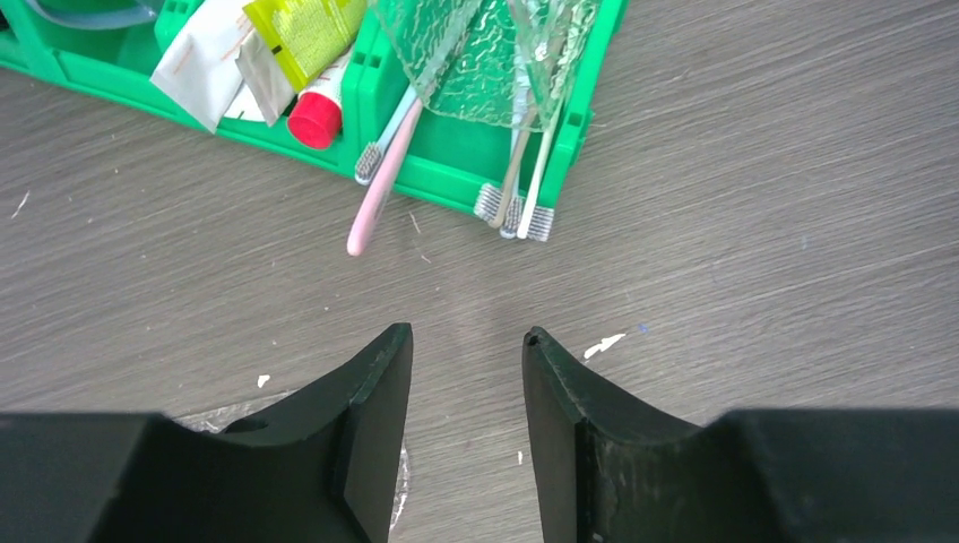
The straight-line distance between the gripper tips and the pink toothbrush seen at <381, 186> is 145 mm.
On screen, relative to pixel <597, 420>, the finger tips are higher.
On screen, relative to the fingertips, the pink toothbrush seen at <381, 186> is higher.
